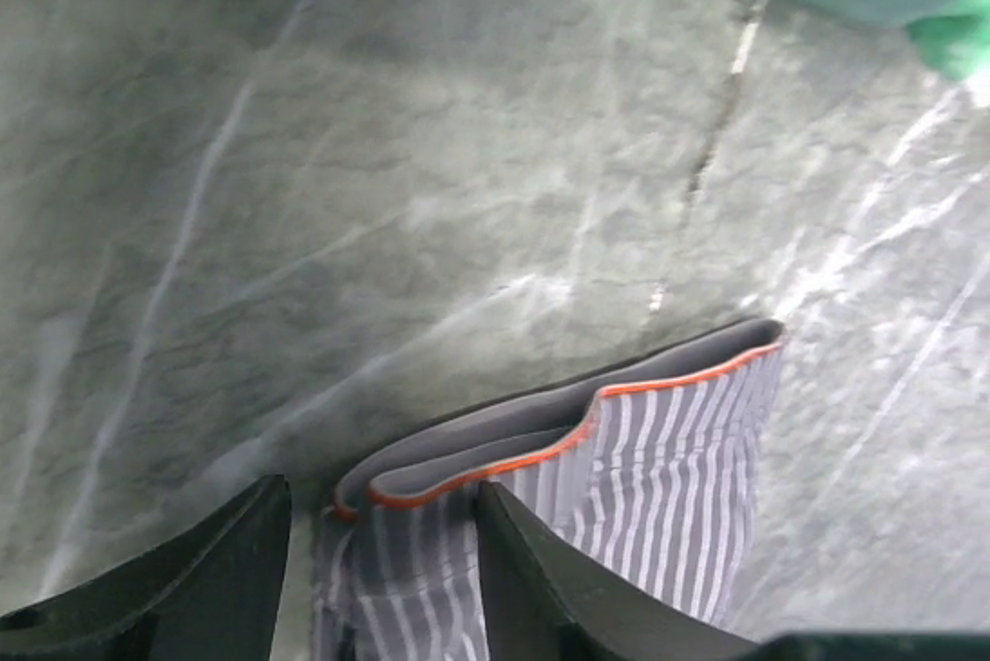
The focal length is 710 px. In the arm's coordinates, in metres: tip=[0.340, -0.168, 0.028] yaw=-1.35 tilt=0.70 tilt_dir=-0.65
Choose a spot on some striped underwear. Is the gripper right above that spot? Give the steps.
Striped underwear: pixel (632, 459)
Spot straight below the gripper: (346, 462)
Error right in the picture ~ 0.089 m
Error up in the picture ~ -0.022 m
Picture right, in the arm's axes = (cos(yaw), sin(yaw)) = (cos(-1.35), sin(-1.35)) = (0.219, -0.976)
Picture up, in the arm's axes = (-sin(yaw), cos(yaw)) = (0.976, 0.219)
Move = error right * picture right + error up * picture up = 0.089 * (0.219, -0.976) + (-0.022) * (0.976, 0.219) = (-0.002, -0.092) m
Goal = tip + move = (0.340, -0.168) + (-0.002, -0.092) = (0.338, -0.260) m
Distance to move = sqrt((-0.002)**2 + (-0.092)**2) = 0.092 m
Lined up (within 0.02 m)? 0.092 >= 0.02, so no
